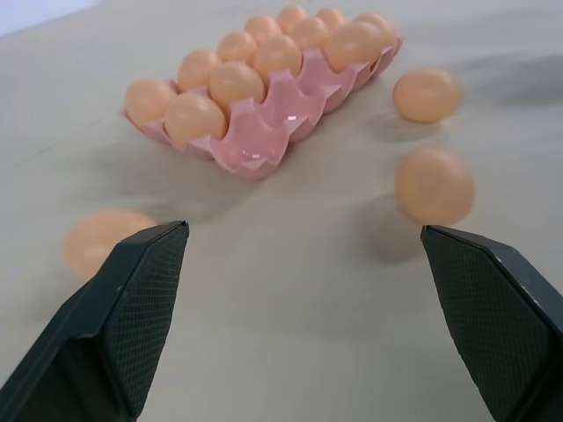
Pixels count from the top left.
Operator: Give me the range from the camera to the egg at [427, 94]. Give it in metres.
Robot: 0.237 metres
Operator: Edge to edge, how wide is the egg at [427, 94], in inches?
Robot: 1.8 inches
